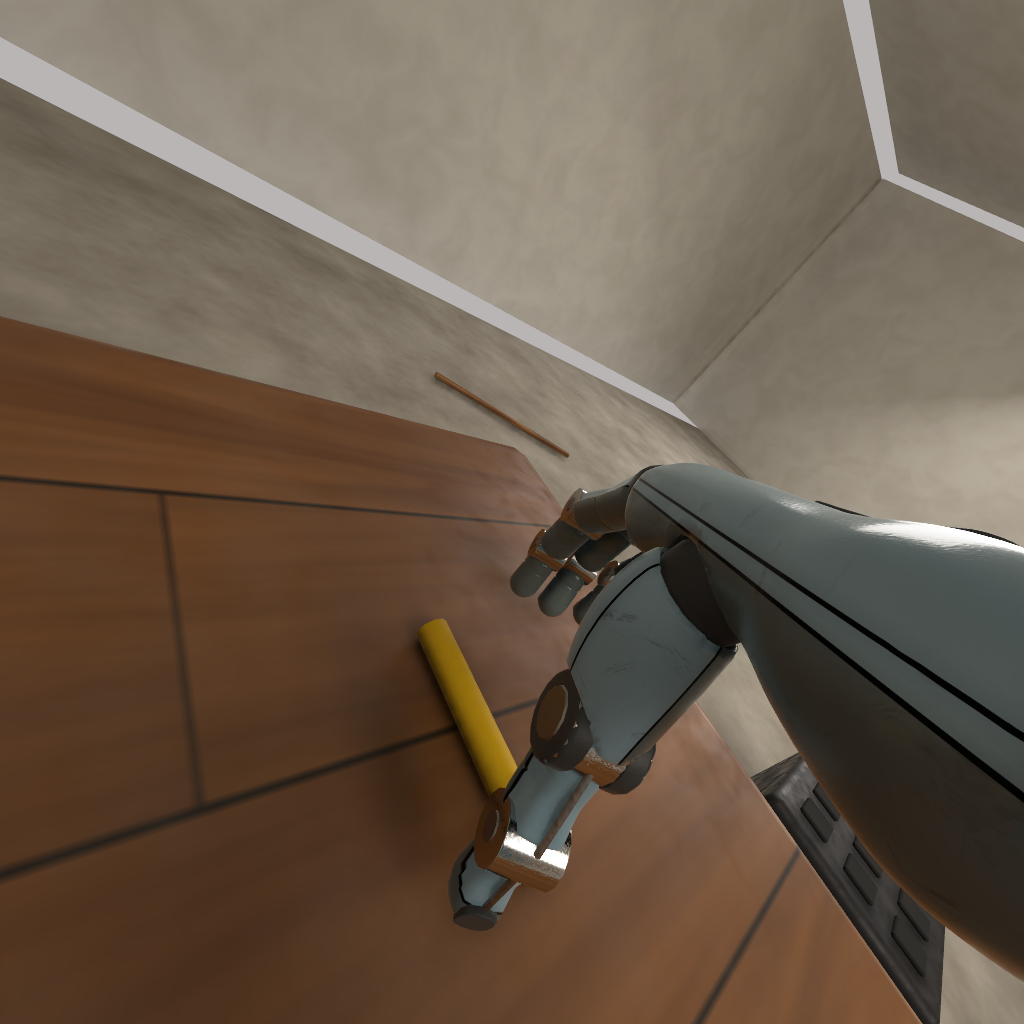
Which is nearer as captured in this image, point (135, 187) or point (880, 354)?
point (135, 187)

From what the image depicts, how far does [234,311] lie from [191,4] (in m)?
2.11

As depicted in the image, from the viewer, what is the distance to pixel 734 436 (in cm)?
700.4

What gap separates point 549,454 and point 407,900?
267.6 centimetres

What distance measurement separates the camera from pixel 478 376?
2995 mm

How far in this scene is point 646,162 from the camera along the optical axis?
4394 millimetres

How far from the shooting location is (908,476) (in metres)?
5.62

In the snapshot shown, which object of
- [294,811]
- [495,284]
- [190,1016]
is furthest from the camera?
[495,284]

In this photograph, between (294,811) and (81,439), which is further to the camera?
(81,439)

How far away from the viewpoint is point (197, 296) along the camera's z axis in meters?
1.76

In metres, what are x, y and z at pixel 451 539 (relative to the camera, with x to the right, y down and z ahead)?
(-0.035, 0.016, 0.281)

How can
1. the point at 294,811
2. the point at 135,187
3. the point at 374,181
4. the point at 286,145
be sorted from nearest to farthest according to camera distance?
the point at 294,811 < the point at 135,187 < the point at 286,145 < the point at 374,181

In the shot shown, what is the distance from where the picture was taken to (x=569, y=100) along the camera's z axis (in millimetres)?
3712

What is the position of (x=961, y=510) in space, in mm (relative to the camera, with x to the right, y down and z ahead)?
(4931, -16, 5291)

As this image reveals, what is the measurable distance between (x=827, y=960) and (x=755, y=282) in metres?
7.63

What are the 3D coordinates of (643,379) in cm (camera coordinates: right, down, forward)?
(186.9, -188.3, 685.5)

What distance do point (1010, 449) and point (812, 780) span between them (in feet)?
19.55

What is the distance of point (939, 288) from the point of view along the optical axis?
5562 mm

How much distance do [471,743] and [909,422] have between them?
7286 millimetres

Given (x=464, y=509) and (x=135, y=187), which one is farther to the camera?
(x=135, y=187)

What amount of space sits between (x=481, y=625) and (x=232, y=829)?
132 millimetres

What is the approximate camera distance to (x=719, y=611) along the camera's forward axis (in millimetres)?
97

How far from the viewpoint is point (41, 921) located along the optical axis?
0.10 meters
